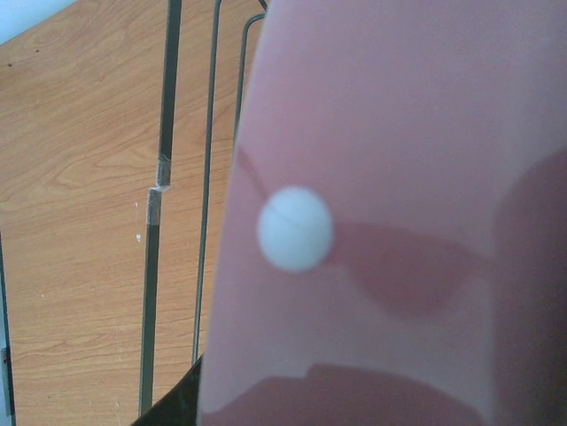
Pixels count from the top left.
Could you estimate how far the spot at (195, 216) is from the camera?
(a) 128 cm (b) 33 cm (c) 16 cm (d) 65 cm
(b)
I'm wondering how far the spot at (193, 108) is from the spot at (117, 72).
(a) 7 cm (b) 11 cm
(b)
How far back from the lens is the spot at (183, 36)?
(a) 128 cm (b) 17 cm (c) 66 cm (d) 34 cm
(d)
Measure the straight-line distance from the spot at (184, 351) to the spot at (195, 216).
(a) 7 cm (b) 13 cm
(b)
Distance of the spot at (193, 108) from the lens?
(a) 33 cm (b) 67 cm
(a)
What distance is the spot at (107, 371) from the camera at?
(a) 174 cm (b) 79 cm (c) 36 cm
(c)
